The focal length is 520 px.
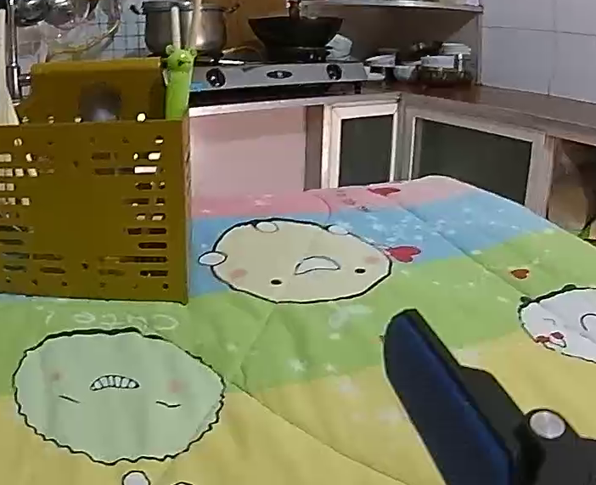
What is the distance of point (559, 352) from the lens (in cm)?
28.5

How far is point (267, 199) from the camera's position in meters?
0.533

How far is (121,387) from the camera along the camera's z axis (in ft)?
0.857

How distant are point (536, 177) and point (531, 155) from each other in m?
0.062

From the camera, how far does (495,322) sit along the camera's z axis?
323 mm

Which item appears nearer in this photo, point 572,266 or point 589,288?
point 589,288

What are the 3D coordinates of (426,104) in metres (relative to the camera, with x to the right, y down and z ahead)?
(0.420, -0.414, 1.588)

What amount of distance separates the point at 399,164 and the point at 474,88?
1.506ft

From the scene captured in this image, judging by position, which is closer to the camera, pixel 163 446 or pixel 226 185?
pixel 163 446

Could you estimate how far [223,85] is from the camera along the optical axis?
133.5cm

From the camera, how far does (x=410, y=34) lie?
7.103 ft

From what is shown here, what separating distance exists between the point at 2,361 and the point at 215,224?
0.244 meters

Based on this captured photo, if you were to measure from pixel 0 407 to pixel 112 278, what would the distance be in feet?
0.458

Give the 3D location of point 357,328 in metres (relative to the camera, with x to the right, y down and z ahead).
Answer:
(0.038, 0.053, 0.324)

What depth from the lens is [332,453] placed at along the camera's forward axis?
0.755 feet

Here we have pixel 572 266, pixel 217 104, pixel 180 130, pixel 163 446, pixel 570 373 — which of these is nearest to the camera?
pixel 163 446

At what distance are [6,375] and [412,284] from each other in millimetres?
274

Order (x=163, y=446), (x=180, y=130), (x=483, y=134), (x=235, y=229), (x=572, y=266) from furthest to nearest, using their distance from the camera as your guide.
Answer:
(x=483, y=134) → (x=235, y=229) → (x=572, y=266) → (x=180, y=130) → (x=163, y=446)

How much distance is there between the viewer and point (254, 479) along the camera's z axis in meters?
0.213

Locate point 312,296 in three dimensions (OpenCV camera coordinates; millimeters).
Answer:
(10, 37, 363)

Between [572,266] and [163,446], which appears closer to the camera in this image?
[163,446]

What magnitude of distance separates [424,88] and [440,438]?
181.6 cm

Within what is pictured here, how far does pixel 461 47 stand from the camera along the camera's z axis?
1937 mm
